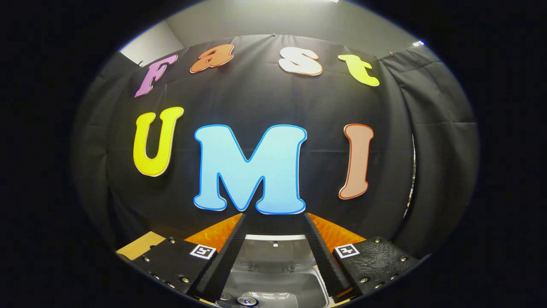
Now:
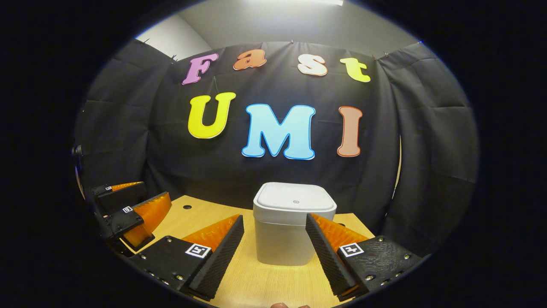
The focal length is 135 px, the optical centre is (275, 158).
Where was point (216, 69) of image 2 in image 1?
[171, 74]
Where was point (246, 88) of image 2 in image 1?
[201, 98]
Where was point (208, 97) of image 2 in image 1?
[153, 115]
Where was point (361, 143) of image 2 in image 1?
[369, 176]
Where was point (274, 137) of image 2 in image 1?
[239, 182]
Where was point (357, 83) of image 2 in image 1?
[364, 87]
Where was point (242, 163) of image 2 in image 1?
[199, 216]
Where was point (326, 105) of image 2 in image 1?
[323, 123]
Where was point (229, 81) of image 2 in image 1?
[182, 90]
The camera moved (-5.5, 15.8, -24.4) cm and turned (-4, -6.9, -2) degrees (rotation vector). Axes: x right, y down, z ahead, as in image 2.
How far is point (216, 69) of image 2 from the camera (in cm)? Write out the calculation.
Match in image 1: (171, 74)
Lens distortion: too large to triangulate
Estimated depth ≈ 64.9 cm
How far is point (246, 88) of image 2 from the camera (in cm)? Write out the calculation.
Match in image 1: (201, 98)
Lens distortion: too large to triangulate
Estimated depth ≈ 64.2 cm
